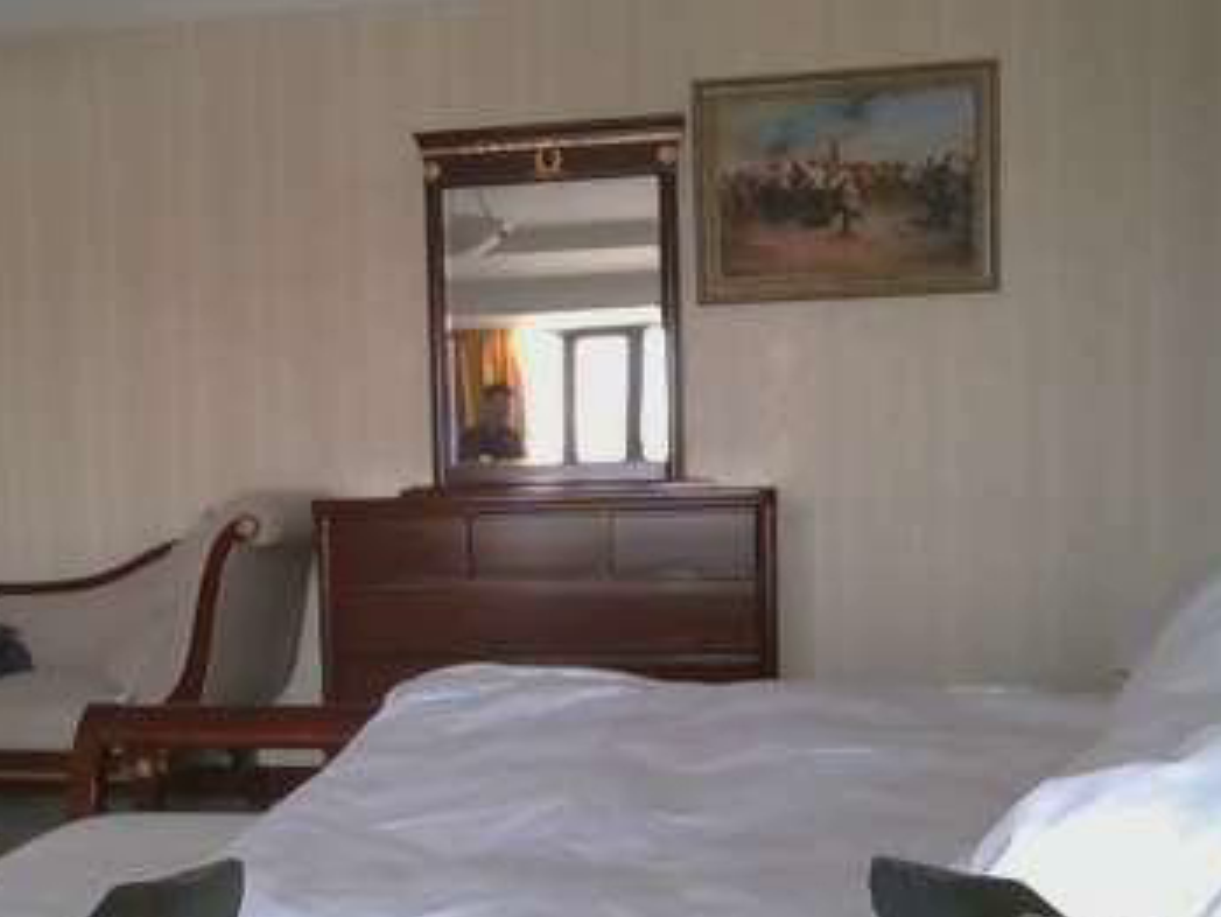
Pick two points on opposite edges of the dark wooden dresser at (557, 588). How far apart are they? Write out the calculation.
Actual size ≈ 108.4 cm
Edges: (323, 599), (774, 579)
Size in the image = √((774 − 323)² + (599 − 579)²) = 451 px
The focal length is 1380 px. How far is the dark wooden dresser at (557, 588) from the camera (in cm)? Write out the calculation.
Distance = focal length × actual size / size in the image = 1380 × 108.4 / 451 = 331.7 cm
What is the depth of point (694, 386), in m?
3.632
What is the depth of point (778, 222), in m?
3.566
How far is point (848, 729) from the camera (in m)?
1.430
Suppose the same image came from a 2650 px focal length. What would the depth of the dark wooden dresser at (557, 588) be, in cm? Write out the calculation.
Distance = focal length × actual size / size in the image = 2650 × 108.4 / 451 = 636.9 cm
